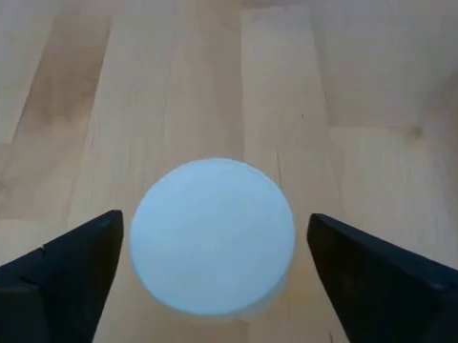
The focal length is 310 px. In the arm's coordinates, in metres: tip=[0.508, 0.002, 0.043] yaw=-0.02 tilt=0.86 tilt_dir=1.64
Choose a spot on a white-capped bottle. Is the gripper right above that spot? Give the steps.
White-capped bottle: pixel (214, 235)
Spot straight below the gripper: (217, 228)
Gap right in the picture ~ -0.001 m
Gap up in the picture ~ -0.012 m
Picture right, in the arm's axes = (cos(yaw), sin(yaw)) = (cos(-0.02), sin(-0.02)) = (1.000, -0.020)
Picture up, in the arm's axes = (-sin(yaw), cos(yaw)) = (0.020, 1.000)
Move = gap right * picture right + gap up * picture up = -0.001 * (1.000, -0.020) + (-0.012) * (0.020, 1.000) = (-0.001, -0.012) m
Goal = tip + move = (0.508, 0.002) + (-0.001, -0.012) = (0.507, -0.010) m
Length of the move = sqrt((-0.001)**2 + (-0.012)**2) = 0.012 m
Lined up (within 0.02 m)? 0.012 < 0.02, so yes
